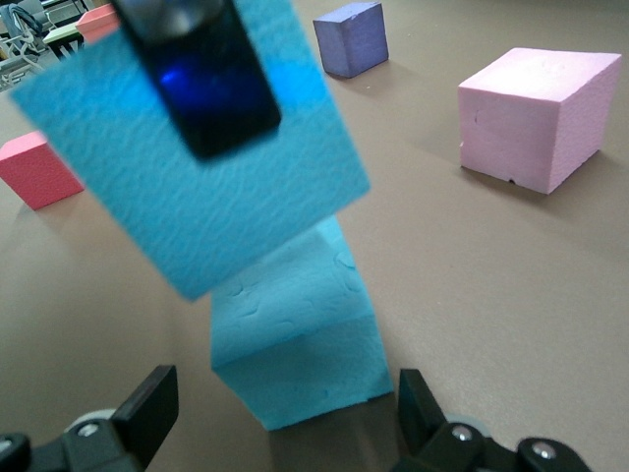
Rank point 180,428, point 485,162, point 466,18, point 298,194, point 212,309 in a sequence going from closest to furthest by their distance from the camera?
point 298,194 < point 212,309 < point 180,428 < point 485,162 < point 466,18

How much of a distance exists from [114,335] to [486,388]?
219 millimetres

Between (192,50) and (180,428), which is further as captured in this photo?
(180,428)

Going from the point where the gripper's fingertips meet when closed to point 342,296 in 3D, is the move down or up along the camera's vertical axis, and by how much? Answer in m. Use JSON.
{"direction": "up", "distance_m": 0.038}

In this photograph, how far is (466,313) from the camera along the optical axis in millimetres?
191

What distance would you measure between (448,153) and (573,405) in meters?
0.195

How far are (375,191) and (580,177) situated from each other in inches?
5.15

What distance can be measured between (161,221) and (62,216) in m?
0.344

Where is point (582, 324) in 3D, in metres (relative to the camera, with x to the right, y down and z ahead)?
(0.121, 0.039, 0.171)

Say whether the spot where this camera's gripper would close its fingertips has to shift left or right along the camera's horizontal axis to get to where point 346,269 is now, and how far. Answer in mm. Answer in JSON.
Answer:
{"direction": "right", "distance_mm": 22}

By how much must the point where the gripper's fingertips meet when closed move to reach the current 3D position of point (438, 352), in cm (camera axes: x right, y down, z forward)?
(6.8, -0.5, 1.5)

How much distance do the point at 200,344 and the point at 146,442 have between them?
0.098 meters

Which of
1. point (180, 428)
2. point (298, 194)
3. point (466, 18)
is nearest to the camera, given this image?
point (298, 194)

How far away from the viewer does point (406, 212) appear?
0.256m

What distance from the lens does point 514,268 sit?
202mm

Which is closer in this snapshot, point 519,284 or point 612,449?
point 612,449

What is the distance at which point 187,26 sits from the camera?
0.096 metres

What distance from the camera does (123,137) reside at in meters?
0.107

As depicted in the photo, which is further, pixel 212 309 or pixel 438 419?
pixel 212 309

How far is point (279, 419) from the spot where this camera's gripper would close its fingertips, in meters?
0.021

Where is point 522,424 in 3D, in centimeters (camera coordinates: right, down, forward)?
(8.1, 7.4, 14.9)

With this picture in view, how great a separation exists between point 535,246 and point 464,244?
0.037 m

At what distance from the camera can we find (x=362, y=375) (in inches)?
6.18

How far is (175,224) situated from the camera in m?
0.122

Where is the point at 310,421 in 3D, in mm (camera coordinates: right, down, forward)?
(-3, 83, 171)

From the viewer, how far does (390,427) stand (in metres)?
0.160

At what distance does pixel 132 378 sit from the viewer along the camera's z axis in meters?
0.215
